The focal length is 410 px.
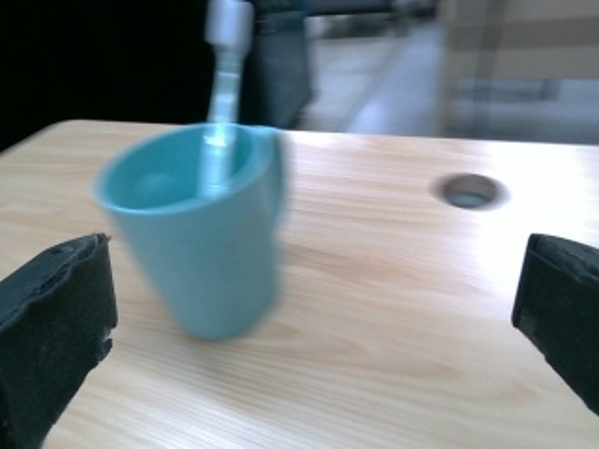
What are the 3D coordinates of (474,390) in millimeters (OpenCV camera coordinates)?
(82, 78, 195)

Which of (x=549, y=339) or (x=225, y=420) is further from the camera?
(x=225, y=420)

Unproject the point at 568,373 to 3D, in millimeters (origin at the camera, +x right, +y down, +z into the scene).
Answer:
(51, 28, 79)

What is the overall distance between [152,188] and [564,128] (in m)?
1.86

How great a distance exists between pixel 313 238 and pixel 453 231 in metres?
0.10

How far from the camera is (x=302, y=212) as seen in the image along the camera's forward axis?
1.061 ft

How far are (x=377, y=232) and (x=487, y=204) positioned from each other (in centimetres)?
8.5

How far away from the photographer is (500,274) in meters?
0.25

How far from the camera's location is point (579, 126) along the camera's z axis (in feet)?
5.46

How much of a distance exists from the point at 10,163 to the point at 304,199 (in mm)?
389

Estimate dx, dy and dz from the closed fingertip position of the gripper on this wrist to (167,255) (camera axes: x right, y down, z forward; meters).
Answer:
(-0.065, 0.008, 0.073)

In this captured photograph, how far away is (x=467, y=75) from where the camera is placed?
52.79 inches

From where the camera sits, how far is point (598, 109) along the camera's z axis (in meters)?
1.75

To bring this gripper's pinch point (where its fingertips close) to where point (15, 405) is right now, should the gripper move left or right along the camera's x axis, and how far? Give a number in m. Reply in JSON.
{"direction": "left", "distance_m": 0.045}

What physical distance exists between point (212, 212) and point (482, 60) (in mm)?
1365

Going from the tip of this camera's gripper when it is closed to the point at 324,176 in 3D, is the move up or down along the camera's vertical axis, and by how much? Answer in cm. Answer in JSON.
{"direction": "up", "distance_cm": 4.9}

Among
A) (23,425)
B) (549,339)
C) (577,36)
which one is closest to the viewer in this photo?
(23,425)

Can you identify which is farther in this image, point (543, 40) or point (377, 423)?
point (543, 40)

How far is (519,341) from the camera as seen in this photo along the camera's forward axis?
0.21 m

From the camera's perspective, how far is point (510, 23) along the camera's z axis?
3.916 ft

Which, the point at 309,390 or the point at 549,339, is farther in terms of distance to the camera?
the point at 309,390

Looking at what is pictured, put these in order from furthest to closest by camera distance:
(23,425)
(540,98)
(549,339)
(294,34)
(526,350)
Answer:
(540,98)
(294,34)
(526,350)
(549,339)
(23,425)

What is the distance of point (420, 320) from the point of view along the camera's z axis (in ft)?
0.75

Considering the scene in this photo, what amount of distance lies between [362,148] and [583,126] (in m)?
1.69

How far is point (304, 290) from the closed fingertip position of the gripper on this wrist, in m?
0.15

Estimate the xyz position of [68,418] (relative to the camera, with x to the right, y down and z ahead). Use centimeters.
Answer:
(-12.0, 10.1, 20.5)

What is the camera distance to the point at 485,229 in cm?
28.3
